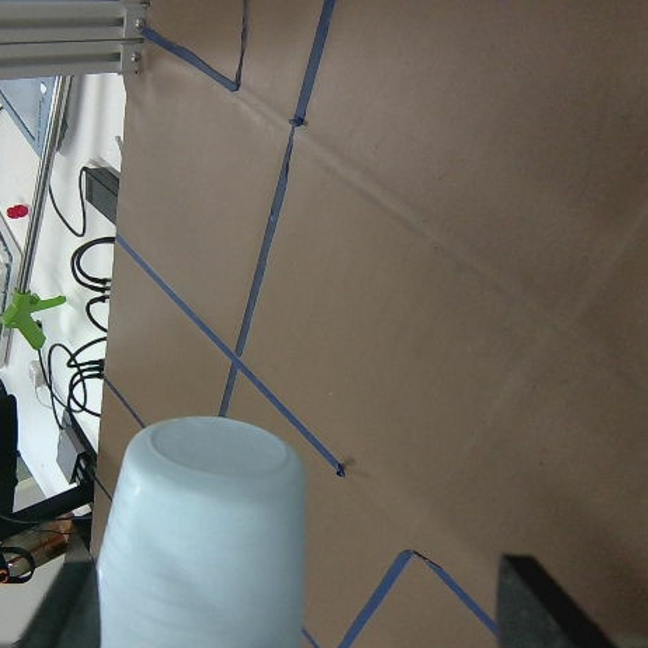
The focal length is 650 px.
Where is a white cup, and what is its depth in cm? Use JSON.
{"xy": [204, 546], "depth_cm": 18.0}
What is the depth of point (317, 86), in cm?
47.1
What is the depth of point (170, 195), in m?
0.66
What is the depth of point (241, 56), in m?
0.52
